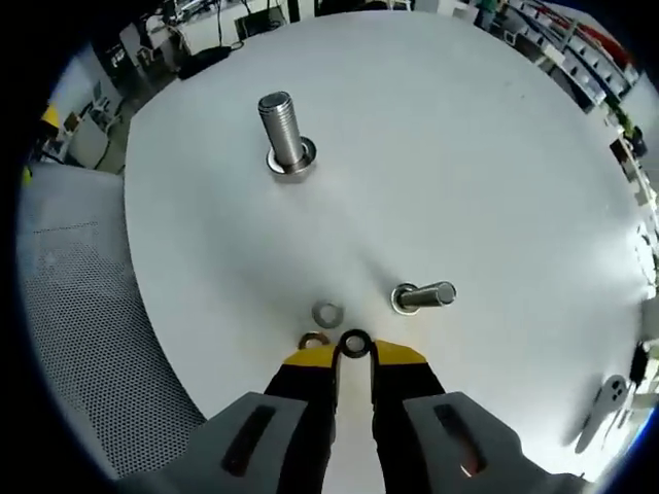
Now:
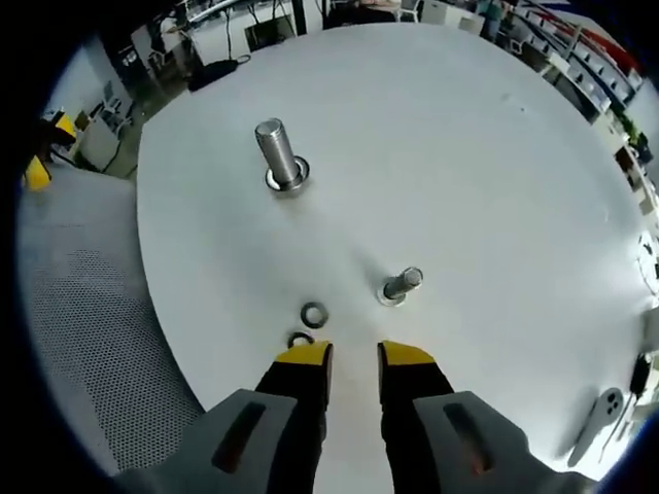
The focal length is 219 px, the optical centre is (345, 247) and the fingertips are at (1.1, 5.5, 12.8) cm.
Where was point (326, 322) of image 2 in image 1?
[342, 321]
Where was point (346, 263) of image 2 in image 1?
[355, 260]
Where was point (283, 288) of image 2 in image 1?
[289, 286]
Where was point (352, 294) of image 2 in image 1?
[364, 297]
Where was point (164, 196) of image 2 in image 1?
[154, 187]
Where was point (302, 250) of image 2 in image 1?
[309, 241]
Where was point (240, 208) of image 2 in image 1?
[238, 195]
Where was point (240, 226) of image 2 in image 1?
[239, 216]
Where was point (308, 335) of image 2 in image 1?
[321, 336]
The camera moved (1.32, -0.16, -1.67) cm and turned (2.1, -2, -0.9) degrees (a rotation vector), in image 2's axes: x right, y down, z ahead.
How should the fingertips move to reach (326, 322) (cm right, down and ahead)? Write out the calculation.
Same point in image 1: (342, 321)
Lens distortion: small
Without the rotation = (342, 321) rotated by (-2.1, 2, 0.9) degrees = (348, 330)
Shift in x = 348 - 326 = 22 px
Pixels from centre = 348 - 345 = 3 px
Depth = (focal length * move right - pixels from centre * move ahead) / shift = (219 * 1.32 - 3 * (-1.67)) / 22 = (289.08 - (-5.01)) / 22 = 294.09 / 22 = 13.4 cm
Right of the camera ~ -1.2 cm
Down from the camera ~ 4.8 cm
Offset = (right, down, depth) - fingertips = (-1.2, 4.8, 13.4) - (1.1, 5.5, 12.8) = (-2.3, -0.7, 0.6) cm
Between the fingers? maybe
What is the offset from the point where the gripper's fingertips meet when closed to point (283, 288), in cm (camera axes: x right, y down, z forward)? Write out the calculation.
Same point in image 1: (289, 286)
Lens distortion: small
Without the rotation = (289, 286) rotated by (-2.1, 2, 0.9) degrees = (296, 293)
Shift in x = 296 - 283 = 13 px
Pixels from centre = 296 - 345 = -49 px
Depth = (focal length * move right - pixels from centre * move ahead) / shift = (219 * 1.32 - (-49) * (-1.67)) / 13 = (289.08 - 81.83) / 13 = 207.25 / 13 = 15.9 cm
Right of the camera ~ -4.7 cm
Down from the camera ~ 3.1 cm
Offset = (right, down, depth) - fingertips = (-4.7, 3.1, 15.9) - (1.1, 5.5, 12.8) = (-5.8, -2.4, 3.1) cm
Between the fingers? no
